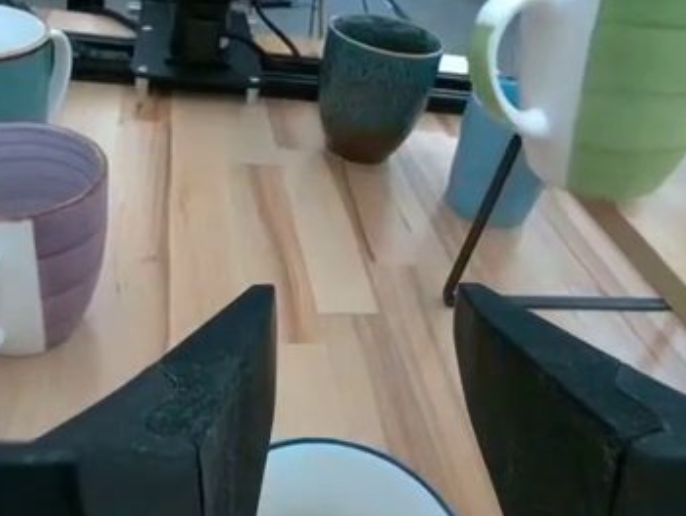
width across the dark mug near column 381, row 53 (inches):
3.5
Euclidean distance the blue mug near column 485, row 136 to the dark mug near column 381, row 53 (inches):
4.1
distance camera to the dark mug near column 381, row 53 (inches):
19.8
